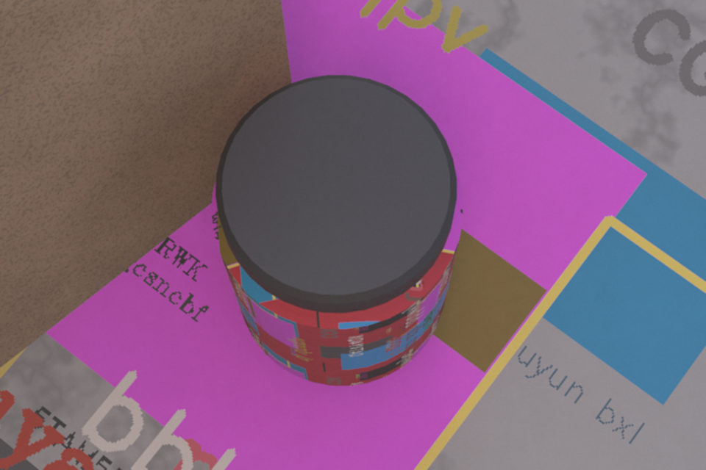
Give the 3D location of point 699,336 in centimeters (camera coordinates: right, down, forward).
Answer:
(12.2, 3.6, 49.1)

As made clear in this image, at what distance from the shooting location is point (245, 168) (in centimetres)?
38.8

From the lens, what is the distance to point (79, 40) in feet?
1.124

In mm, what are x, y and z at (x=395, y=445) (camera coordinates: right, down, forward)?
(15, 72, 481)

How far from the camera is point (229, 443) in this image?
1.581 ft

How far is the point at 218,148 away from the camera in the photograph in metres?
0.468

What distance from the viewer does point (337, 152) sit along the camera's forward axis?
38.9cm

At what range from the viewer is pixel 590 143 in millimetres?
512

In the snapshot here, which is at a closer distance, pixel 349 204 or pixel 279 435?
pixel 349 204

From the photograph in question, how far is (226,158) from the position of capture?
389mm

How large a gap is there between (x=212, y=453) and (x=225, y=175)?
131 millimetres

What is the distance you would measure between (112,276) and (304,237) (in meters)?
0.135

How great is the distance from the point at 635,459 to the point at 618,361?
0.112 feet

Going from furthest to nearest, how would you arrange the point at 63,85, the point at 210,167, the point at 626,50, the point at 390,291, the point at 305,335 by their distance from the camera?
the point at 626,50
the point at 210,167
the point at 305,335
the point at 390,291
the point at 63,85

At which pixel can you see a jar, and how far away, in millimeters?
[338,227], 383 millimeters

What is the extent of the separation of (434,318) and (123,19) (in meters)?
0.158

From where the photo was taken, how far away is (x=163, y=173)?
451 millimetres

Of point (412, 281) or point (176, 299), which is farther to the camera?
point (176, 299)
